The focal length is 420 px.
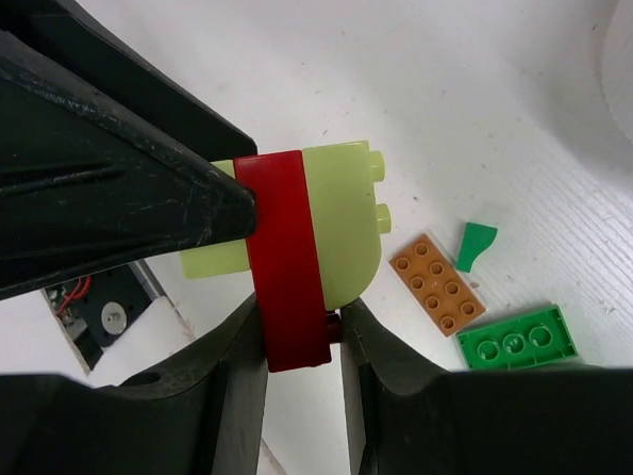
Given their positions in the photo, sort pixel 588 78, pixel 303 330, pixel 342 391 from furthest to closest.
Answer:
pixel 342 391, pixel 588 78, pixel 303 330

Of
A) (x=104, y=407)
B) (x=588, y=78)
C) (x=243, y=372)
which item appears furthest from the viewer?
(x=588, y=78)

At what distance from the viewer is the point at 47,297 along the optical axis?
429 mm

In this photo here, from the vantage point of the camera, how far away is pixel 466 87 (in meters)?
0.280

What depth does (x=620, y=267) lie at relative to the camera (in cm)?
24.7

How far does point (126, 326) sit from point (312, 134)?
0.799 ft

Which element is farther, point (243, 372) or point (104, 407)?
point (243, 372)

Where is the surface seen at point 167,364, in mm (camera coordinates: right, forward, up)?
(-29, 82, -25)

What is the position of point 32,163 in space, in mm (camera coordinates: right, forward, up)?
(-65, 95, 17)

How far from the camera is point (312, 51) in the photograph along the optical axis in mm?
322

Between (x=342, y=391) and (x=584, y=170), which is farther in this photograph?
(x=342, y=391)

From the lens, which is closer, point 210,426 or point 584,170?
point 210,426

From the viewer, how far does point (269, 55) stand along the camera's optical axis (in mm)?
336

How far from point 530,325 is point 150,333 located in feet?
1.011

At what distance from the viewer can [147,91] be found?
128 millimetres

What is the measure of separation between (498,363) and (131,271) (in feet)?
1.028

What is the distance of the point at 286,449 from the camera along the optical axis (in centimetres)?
32.8

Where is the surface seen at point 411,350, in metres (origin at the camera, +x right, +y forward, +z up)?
(0.020, 0.088, -0.024)

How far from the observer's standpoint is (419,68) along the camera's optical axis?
0.958 feet

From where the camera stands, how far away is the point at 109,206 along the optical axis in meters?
0.105

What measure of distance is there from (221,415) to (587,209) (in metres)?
0.261

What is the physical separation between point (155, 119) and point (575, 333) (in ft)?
0.860

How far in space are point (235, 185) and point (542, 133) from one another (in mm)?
230
